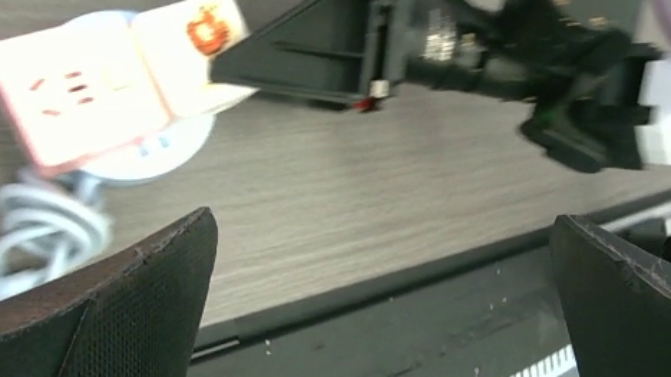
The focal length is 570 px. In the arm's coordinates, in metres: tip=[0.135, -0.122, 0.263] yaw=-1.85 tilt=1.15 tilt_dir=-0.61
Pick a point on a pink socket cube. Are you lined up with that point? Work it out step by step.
Pink socket cube: pixel (79, 98)
Where the gripper would land if lowered vertically: (154, 234)
Error right in the image: about -0.057 m
Error up in the image: about 0.061 m
Image right, in the arm's axes = (cos(yaw), sin(yaw)) = (cos(-1.85), sin(-1.85)) = (-0.276, -0.961)
Image up, in the arm's axes = (-sin(yaw), cos(yaw)) = (0.961, -0.276)
Move = error right * image right + error up * image up = -0.057 * (-0.276, -0.961) + 0.061 * (0.961, -0.276) = (0.074, 0.038) m
Goal = tip + move = (0.135, -0.122) + (0.074, 0.038) = (0.209, -0.084) m
Distance to move = sqrt(0.074^2 + 0.038^2) = 0.083 m
Lined up (within 0.02 m)? 0.083 >= 0.02, so no
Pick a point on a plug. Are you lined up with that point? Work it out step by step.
Plug: pixel (181, 35)
Where the gripper would land if lowered vertically: (154, 234)
Error right in the image: about -0.015 m (measured in the arm's xy plane; from this camera angle, the point appears right of the landing spot)
Error up in the image: about 0.099 m
Image right, in the arm's axes = (cos(yaw), sin(yaw)) = (cos(-1.85), sin(-1.85)) = (-0.276, -0.961)
Image up, in the arm's axes = (-sin(yaw), cos(yaw)) = (0.961, -0.276)
Move = error right * image right + error up * image up = -0.015 * (-0.276, -0.961) + 0.099 * (0.961, -0.276) = (0.099, -0.013) m
Goal = tip + move = (0.135, -0.122) + (0.099, -0.013) = (0.234, -0.135) m
Distance to move = sqrt(0.099^2 + (-0.013)^2) = 0.100 m
Lined up (within 0.02 m)? 0.100 >= 0.02, so no
